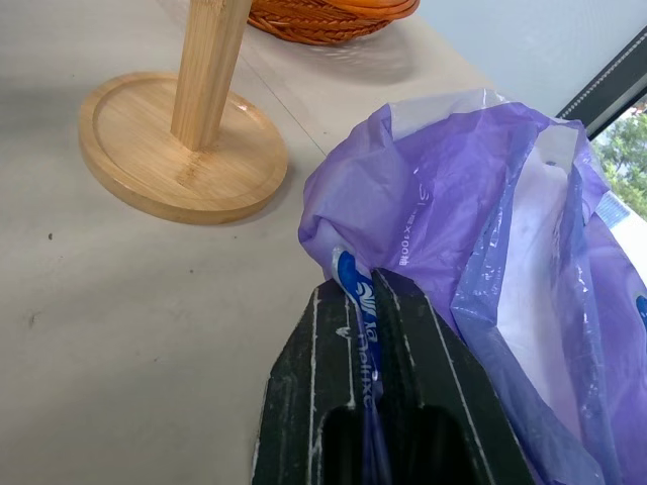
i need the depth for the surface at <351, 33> Depth: 37.9cm.
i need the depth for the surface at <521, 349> Depth: 10.4cm.
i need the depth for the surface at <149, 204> Depth: 20.3cm.
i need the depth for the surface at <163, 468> Depth: 14.4cm.
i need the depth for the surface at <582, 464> Depth: 7.1cm.
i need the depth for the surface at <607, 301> Depth: 11.1cm.
